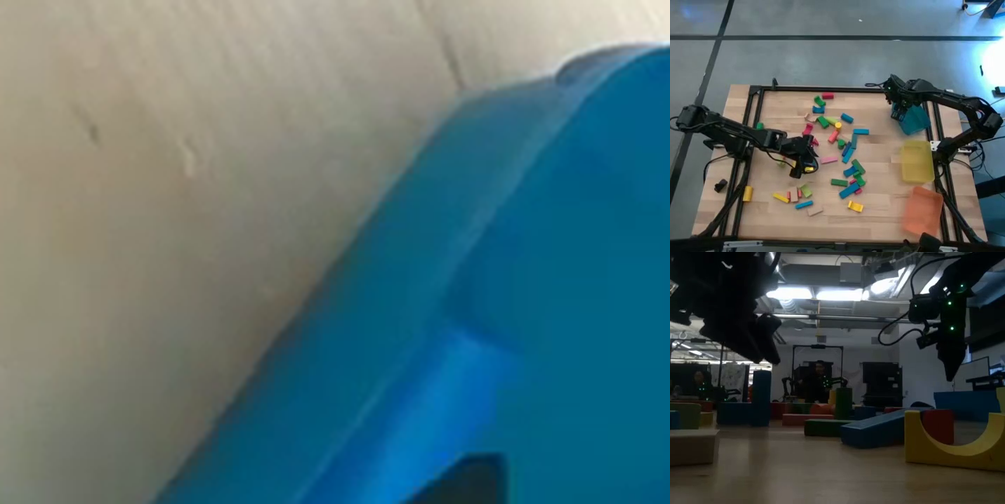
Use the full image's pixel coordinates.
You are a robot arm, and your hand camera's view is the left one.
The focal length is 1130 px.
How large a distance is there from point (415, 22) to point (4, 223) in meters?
0.073

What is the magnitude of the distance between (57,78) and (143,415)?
5.6cm

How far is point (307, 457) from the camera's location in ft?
0.518

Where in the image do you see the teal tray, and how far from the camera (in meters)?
(623, 397), 0.214 meters

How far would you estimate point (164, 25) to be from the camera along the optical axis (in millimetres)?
186

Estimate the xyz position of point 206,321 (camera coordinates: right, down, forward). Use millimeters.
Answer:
(-20, 12, 197)

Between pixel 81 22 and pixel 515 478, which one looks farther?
pixel 515 478

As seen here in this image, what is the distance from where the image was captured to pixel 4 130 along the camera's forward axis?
7.30 inches

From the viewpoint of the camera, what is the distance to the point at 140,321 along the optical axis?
0.639 ft

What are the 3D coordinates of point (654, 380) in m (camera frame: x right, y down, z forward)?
(0.063, 0.025, 0.214)

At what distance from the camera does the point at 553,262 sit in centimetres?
20.4

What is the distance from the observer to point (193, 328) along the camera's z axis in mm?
197

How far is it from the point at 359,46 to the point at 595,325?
0.067 m

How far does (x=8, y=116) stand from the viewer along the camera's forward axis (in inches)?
7.28

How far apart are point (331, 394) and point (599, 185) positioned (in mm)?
71

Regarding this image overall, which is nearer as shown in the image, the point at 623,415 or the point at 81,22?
the point at 81,22

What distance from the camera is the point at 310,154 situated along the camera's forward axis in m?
0.194
